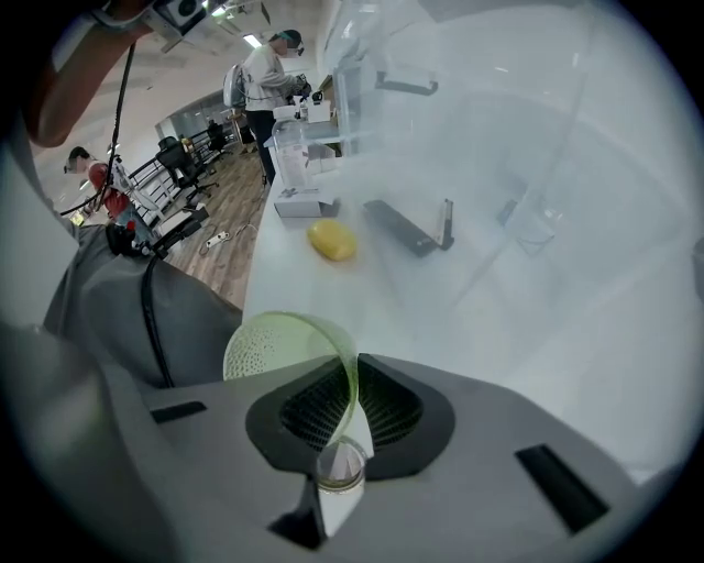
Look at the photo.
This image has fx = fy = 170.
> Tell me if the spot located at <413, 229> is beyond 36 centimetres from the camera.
no
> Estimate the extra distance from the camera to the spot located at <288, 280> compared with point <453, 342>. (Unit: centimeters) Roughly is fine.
roughly 5 centimetres
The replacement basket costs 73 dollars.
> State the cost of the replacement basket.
The replacement basket costs 73 dollars.
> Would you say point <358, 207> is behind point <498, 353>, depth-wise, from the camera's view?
yes
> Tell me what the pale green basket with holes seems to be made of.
The pale green basket seems to be made of plastic.
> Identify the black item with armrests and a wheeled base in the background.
It is an office chair.
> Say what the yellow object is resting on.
The yellow object is resting on a white tabletop.
